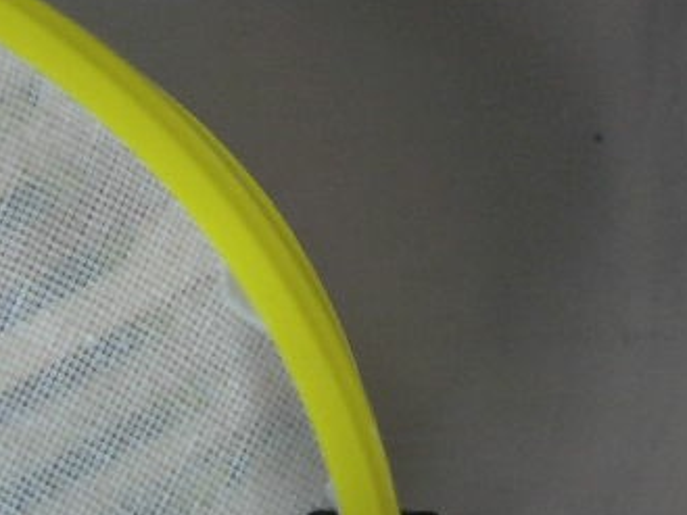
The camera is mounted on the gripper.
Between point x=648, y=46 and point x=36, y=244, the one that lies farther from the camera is point x=648, y=46.
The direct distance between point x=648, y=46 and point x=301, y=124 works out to 10.1 cm.
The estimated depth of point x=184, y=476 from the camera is 15.6 cm.
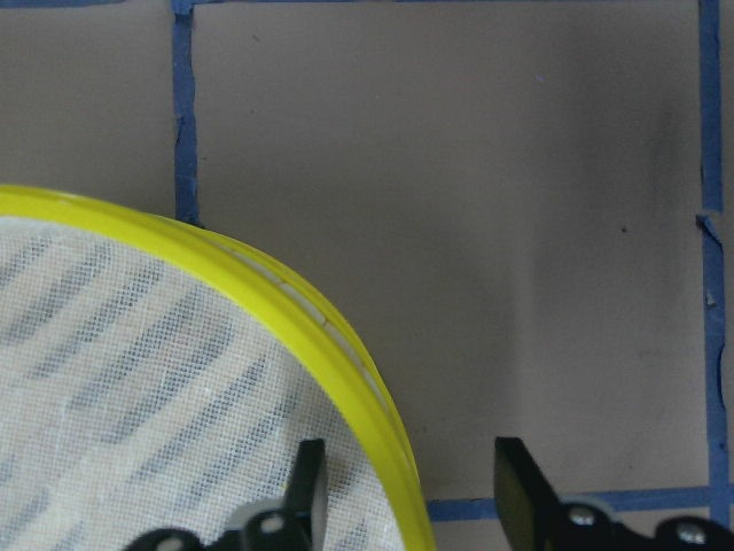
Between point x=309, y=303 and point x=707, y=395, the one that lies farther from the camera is point x=707, y=395.
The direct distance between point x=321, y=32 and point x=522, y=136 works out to 10.2 cm.
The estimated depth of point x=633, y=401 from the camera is 24.8 cm.
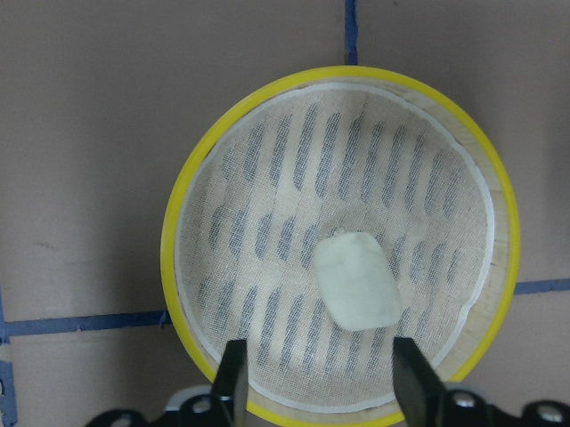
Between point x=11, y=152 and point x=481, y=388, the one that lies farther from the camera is point x=481, y=388.
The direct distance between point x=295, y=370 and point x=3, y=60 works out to 26.7 cm.
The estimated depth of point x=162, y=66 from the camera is 27.0 cm.
